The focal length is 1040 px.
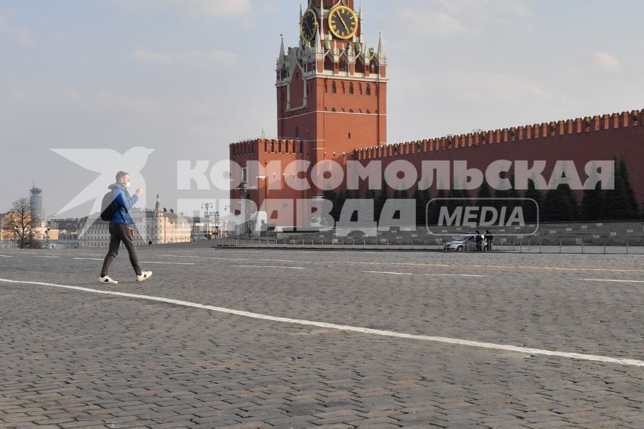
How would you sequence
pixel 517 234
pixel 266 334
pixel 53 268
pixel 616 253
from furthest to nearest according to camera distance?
1. pixel 517 234
2. pixel 616 253
3. pixel 53 268
4. pixel 266 334

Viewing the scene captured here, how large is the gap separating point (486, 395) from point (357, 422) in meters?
0.85

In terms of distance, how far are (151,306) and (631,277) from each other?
6.53m

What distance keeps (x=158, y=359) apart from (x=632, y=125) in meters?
43.2

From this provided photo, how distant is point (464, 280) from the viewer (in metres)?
13.3

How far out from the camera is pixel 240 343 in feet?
23.1

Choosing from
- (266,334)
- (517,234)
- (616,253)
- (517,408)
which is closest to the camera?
(517,408)

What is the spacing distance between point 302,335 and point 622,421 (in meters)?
3.48

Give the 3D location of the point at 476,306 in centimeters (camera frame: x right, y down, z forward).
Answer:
(140, 84, 948)

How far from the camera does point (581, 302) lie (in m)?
9.66

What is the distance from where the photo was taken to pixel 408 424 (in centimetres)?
427

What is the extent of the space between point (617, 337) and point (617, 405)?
8.07 feet

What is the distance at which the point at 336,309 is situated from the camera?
372 inches

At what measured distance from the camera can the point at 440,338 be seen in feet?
23.3

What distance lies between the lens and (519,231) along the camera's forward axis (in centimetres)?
4729

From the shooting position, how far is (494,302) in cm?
983

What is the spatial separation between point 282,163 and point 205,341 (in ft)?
235

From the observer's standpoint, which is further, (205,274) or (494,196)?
(494,196)

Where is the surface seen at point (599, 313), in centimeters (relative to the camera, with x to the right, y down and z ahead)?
(229, 81, 858)

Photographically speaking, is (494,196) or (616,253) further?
(494,196)

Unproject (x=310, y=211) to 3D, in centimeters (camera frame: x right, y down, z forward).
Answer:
(-82, -24, 7514)

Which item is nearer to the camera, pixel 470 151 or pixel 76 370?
pixel 76 370

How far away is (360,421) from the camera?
14.3ft
